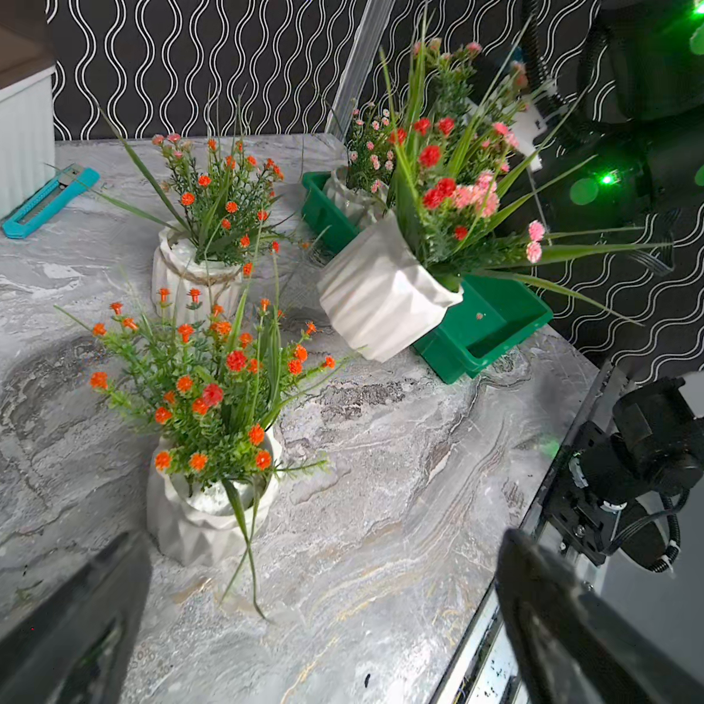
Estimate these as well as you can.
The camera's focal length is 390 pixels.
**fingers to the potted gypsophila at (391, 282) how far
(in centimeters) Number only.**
20.8

